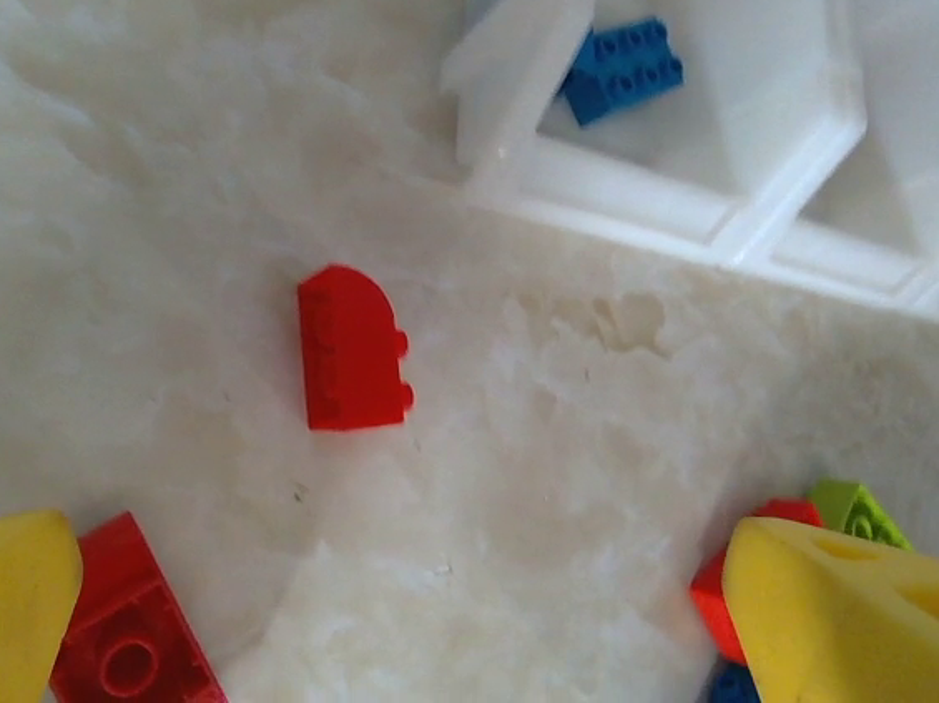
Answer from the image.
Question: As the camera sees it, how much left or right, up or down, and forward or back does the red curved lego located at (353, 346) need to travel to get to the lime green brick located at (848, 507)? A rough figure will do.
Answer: 21 centimetres to the right, then 8 centimetres down, then 9 centimetres forward

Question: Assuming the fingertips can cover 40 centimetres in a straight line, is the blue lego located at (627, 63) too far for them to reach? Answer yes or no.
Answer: no

